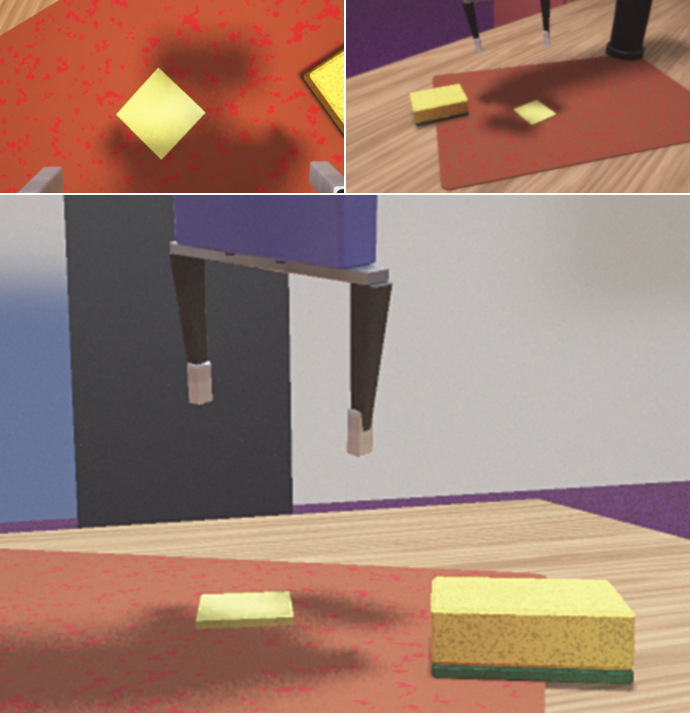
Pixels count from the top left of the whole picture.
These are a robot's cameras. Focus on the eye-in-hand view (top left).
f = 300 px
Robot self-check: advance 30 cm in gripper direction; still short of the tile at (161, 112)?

nope

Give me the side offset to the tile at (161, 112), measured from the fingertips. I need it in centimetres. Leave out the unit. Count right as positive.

-2.1

